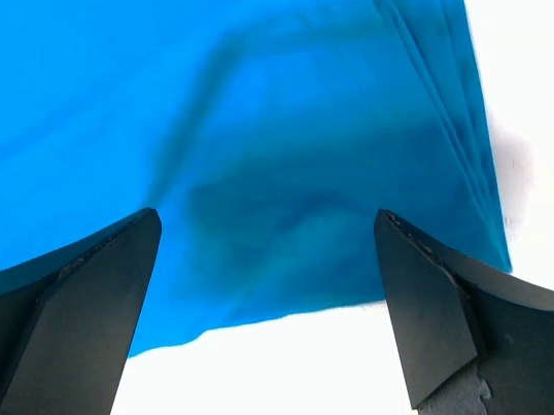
Q: Check the distance from my fingertips to the blue cloth seen at (264, 80).
A: 5cm B: 3cm
A: A
